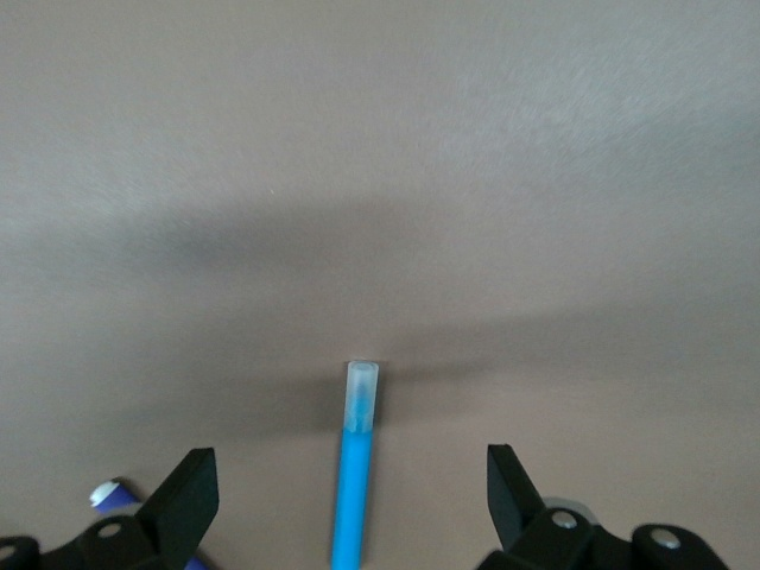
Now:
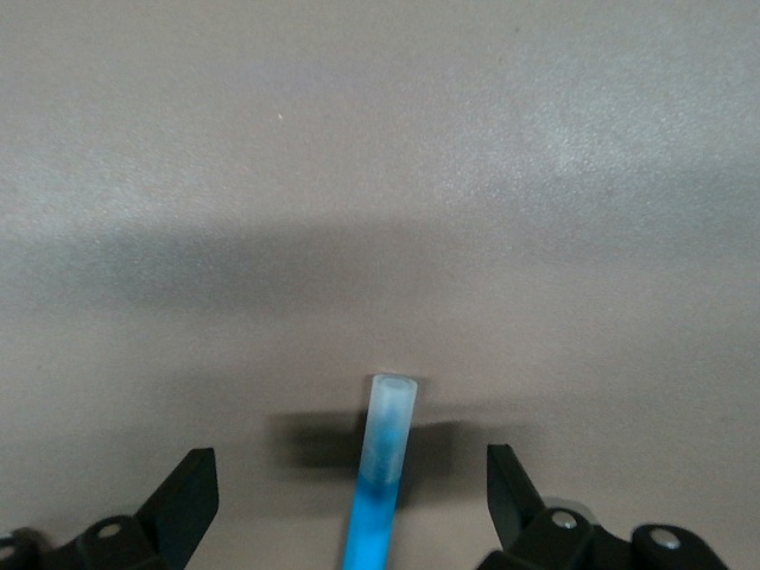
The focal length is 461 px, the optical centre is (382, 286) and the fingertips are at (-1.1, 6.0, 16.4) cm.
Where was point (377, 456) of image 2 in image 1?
[353, 417]
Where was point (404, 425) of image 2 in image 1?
[371, 394]
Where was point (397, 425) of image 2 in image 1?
[366, 394]
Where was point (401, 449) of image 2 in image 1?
[371, 411]
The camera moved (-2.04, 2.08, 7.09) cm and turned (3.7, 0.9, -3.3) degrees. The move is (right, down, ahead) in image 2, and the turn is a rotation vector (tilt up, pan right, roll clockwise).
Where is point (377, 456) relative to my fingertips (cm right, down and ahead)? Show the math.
Match in image 1: (353, 417)
Lens distortion: small
Corrected for the turn = (353, 417) rotated by (-3.7, -0.9, 3.3) degrees = (337, 448)
Shift in x = 337 - 377 = -40 px
Pixels from centre = 337 - 382 = -45 px
Depth = (focal length × move right - pixels from centre × move ahead) / shift = (461 × (-2.04) - (-45) × 7.09) / (-40) = (-940.44 - (-319.05)) / (-40) = -621.39 / (-40) = 15.5 cm
Right of the camera = (x - centre x) × depth / focal length = (377 - 382) × 15.5 / 461 = -0.2 cm
Down from the camera = (y - centre y) × depth / focal length = (456 - 286) × 15.5 / 461 = 5.7 cm
Offset = (right, down, depth) - fingertips = (-0.2, 5.7, 15.5) - (-1.1, 6.0, 16.4) = (0.9, -0.3, -0.9) cm
Between the fingers? yes
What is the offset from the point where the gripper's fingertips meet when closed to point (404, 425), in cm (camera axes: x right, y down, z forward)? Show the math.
Match in image 1: (371, 394)
Lens distortion: small
Corrected for the turn = (371, 394) rotated by (-3.7, -0.9, 3.3) degrees = (356, 425)
Shift in x = 356 - 404 = -48 px
Pixels from centre = 356 - 382 = -26 px
Depth = (focal length × move right - pixels from centre × move ahead) / shift = (461 × (-2.04) - (-26) × 7.09) / (-48) = (-940.44 - (-184.34)) / (-48) = -756.1 / (-48) = 15.8 cm
Right of the camera = (x - centre x) × depth / focal length = (404 - 382) × 15.8 / 461 = 0.8 cm
Down from the camera = (y - centre y) × depth / focal length = (425 - 286) × 15.8 / 461 = 4.8 cm
Offset = (right, down, depth) - fingertips = (0.8, 4.8, 15.8) - (-1.1, 6.0, 16.4) = (1.9, -1.2, -0.6) cm
Between the fingers? maybe
